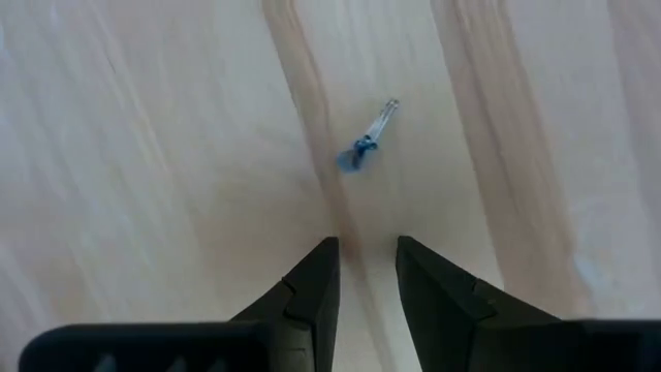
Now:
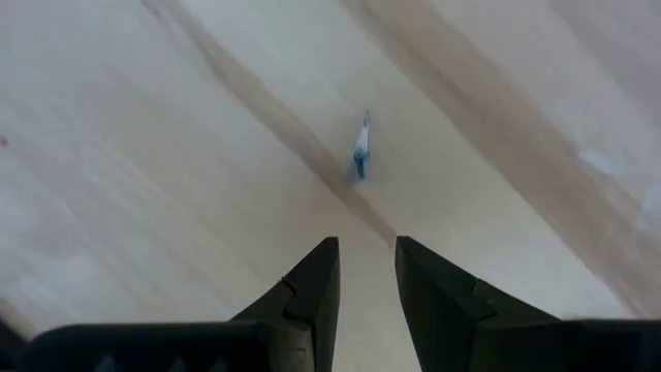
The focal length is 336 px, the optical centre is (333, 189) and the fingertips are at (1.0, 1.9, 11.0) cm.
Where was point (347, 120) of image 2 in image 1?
[368, 101]
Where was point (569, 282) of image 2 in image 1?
out of view
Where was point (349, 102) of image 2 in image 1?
[381, 85]
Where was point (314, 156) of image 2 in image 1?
[316, 127]
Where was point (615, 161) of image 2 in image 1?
[602, 278]
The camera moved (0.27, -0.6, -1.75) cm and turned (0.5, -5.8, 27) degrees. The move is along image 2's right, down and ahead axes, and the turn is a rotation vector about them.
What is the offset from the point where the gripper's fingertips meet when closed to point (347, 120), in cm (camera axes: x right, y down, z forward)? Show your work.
Same point in image 1: (368, 101)
Lens distortion: small
Corrected for the turn = (368, 101) rotated by (-0.5, 5.8, -27) degrees = (358, 89)
Disparity in y = 89 - 120 = -31 px
Pixels from centre = 89 - 189 = -100 px
Depth = (focal length * move down - pixels from centre * move ahead) / disparity = (336 * (-0.6) - (-100) * (-1.75)) / (-31) = (-201.6 - 175) / (-31) = -376.6 / (-31) = 12.1 cm
Right of the camera = (x - centre x) * depth / focal length = (347 - 333) * 12.1 / 336 = 0.5 cm
Down from the camera = (y - centre y) * depth / focal length = (120 - 189) * 12.1 / 336 = -2.5 cm
Offset = (right, down, depth) - fingertips = (0.5, -2.5, 12.1) - (1.0, 1.9, 11.0) = (-0.5, -4.4, 1.1) cm
Between the fingers? no
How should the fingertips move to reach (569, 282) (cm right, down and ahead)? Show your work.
Same point in image 1: out of view, so can't triangulate
Depth by eye ≈ 12.5 cm
Right of the camera = (x - centre x) * depth / focal length = (569 - 333) * 12.5 / 336 = 8.8 cm
Down from the camera = (y - centre y) * depth / focal length = (282 - 189) * 12.5 / 336 = 3.5 cm
Offset = (right, down, depth) - fingertips = (8.8, 3.5, 12.5) - (1.0, 1.9, 11.0) = (7.8, 1.6, 1.5) cm
Between the fingers? no
